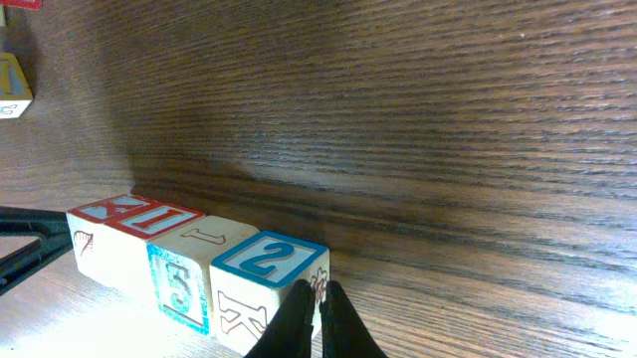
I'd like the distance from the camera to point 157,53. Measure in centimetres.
The picture puts point 157,53 at a depth of 13.5 centimeters.
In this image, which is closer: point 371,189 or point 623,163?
The nearer to the camera, of point 371,189 and point 623,163, is point 623,163.
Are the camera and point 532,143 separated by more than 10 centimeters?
No.
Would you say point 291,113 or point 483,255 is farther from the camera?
Out of point 291,113 and point 483,255, the one further from the camera is point 291,113.
